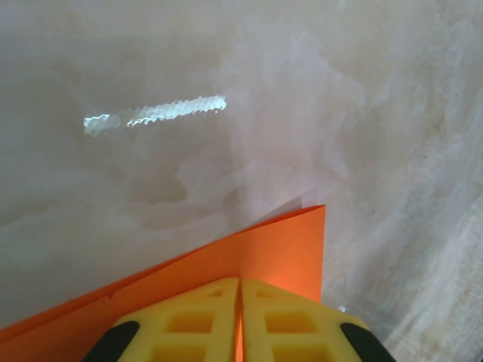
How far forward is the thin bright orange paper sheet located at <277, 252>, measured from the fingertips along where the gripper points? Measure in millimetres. 10
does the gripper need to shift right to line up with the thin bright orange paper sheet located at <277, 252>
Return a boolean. true
